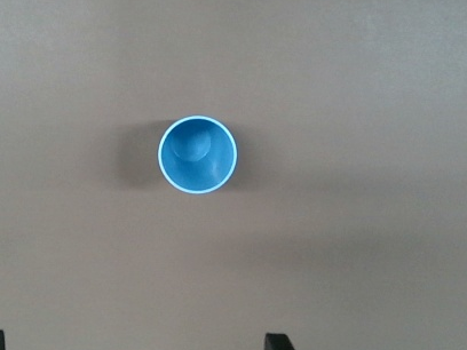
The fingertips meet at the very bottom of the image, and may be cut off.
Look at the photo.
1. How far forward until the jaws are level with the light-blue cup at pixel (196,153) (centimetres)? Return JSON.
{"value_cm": 38.4}
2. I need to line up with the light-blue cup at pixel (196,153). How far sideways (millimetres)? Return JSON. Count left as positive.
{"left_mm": -49}
